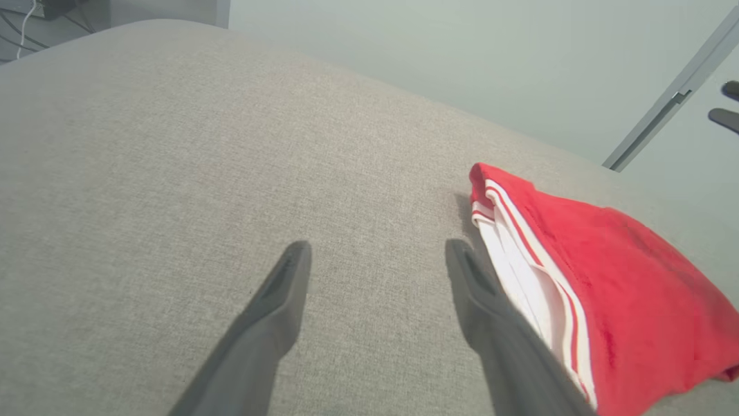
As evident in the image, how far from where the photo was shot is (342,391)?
0.160m

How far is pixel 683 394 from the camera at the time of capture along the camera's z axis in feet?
0.701

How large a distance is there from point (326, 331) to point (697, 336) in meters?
0.270

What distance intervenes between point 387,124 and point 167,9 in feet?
5.656

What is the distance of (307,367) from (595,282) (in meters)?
0.207

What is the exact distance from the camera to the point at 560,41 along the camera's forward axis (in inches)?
26.95

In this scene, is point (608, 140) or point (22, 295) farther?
point (608, 140)

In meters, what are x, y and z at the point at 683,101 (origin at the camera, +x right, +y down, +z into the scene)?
(0.721, -0.247, 0.728)

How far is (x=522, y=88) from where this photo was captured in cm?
75.0

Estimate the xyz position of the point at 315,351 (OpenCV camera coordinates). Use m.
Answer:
(-0.027, 0.072, 0.166)

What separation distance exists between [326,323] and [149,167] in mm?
148

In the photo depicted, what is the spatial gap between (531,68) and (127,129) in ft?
2.460

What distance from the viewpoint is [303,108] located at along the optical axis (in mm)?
322

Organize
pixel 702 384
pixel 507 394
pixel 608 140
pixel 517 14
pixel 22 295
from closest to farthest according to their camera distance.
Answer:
1. pixel 507 394
2. pixel 22 295
3. pixel 702 384
4. pixel 517 14
5. pixel 608 140

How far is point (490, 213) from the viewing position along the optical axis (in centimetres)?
25.0

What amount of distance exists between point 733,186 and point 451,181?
1049 mm

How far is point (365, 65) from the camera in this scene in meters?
0.759

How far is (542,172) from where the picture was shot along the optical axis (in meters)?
0.383

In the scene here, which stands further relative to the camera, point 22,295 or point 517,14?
point 517,14

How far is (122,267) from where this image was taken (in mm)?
167

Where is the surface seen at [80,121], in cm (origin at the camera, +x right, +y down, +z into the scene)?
(-19.3, -5.8, 22.9)

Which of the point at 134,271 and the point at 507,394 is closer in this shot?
the point at 507,394

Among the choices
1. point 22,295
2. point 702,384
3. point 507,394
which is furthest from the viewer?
point 702,384
